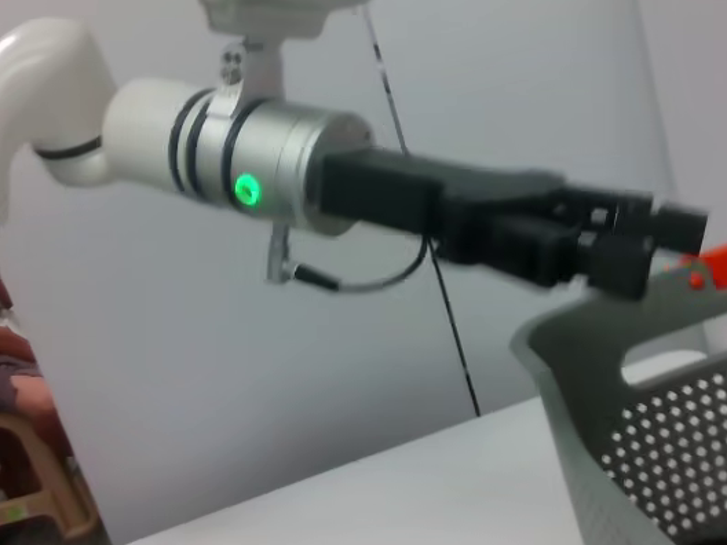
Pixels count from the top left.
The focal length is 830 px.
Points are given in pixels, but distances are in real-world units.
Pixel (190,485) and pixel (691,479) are 49.4 cm apart.
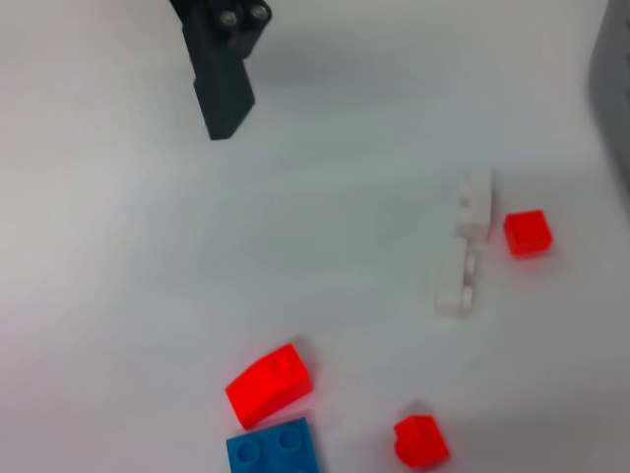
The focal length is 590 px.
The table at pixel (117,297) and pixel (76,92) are 14.5 cm apart.
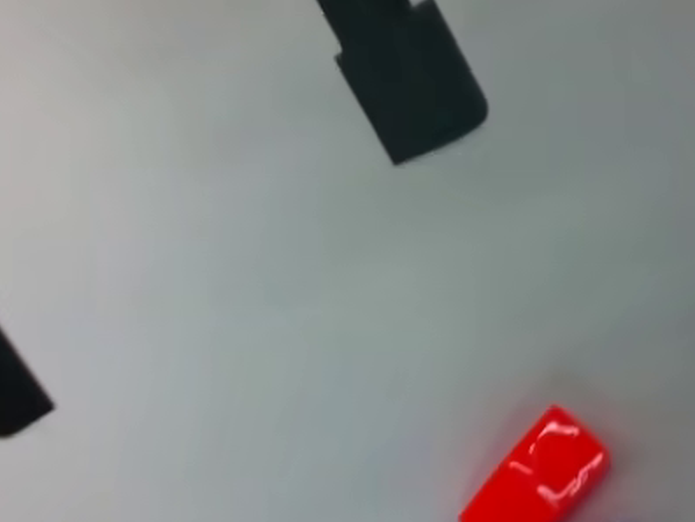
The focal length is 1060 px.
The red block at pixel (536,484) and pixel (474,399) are 2.7 cm apart.
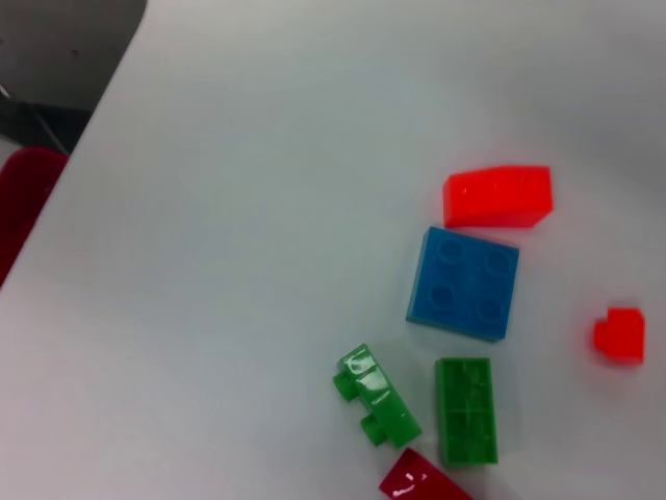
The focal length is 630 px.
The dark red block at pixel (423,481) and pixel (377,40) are 15.5 cm apart.
